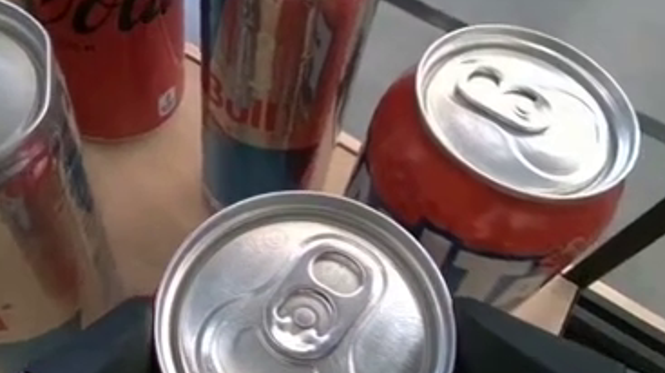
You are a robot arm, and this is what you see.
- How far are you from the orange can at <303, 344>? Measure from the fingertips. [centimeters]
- Around 0.8 cm
